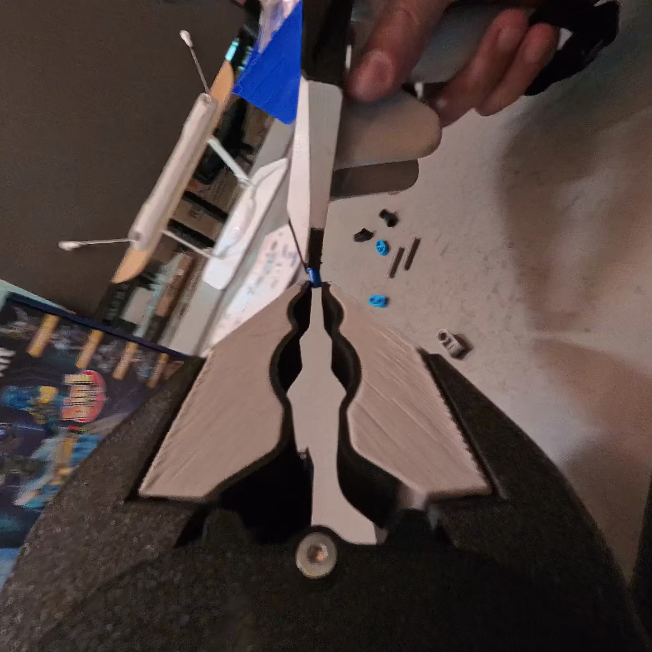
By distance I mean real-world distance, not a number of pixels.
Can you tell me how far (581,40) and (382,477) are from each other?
20.6 cm

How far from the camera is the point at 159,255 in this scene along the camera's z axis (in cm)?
431.5

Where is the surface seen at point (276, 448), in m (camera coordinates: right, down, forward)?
(-0.010, 0.024, 0.071)

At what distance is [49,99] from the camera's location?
43.1cm

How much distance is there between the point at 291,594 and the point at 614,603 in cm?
4.5

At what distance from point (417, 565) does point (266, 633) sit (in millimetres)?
21

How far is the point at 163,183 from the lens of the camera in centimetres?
44.3

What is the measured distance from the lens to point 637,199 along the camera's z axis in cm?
14.9

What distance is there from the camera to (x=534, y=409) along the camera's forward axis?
149 mm

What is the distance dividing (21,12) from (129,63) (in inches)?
5.06

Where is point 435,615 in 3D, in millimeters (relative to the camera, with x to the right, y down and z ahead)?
(14, 36, 47)

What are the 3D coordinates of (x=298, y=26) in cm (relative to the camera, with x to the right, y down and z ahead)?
(-3.4, -36.4, 43.5)

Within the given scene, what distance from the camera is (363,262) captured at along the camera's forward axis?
0.939ft

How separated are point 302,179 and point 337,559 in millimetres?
123

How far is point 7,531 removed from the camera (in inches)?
15.67

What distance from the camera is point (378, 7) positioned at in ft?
0.45

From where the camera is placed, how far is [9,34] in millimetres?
420
